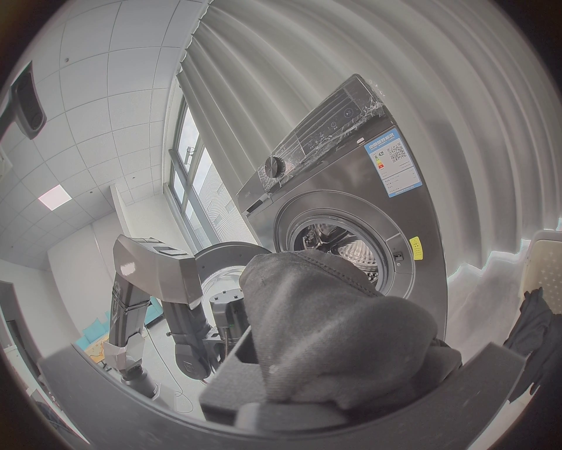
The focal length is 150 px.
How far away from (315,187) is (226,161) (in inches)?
42.26

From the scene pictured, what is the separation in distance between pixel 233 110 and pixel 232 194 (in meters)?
0.666

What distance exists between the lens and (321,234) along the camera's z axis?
0.801 metres

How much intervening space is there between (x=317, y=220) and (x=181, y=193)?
375.7cm

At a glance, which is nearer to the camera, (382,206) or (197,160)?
(382,206)

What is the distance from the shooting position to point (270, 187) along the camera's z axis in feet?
1.466

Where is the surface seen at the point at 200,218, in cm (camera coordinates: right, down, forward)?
(-147.7, -11.1, 258.2)

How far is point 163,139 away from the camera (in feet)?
6.856

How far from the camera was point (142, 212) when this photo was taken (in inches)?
118.21

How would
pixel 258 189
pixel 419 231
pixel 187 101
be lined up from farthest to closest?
pixel 187 101
pixel 258 189
pixel 419 231

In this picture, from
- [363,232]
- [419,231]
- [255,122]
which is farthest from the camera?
[255,122]

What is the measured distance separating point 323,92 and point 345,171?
1.965 ft

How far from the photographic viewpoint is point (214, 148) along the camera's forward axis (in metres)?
1.200

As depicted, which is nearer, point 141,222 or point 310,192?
point 310,192

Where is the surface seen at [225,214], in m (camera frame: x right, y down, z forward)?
(-0.843, -0.159, 2.223)

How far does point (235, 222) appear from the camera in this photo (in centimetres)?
211.9

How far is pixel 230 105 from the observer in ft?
3.039

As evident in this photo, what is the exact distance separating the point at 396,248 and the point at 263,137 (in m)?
0.909

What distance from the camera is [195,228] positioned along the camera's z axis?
332.0 centimetres

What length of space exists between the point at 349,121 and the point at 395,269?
334 mm

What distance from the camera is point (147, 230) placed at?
2992 mm

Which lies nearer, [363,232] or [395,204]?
[395,204]

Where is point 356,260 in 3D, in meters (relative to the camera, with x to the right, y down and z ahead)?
(0.341, 0.163, 0.640)
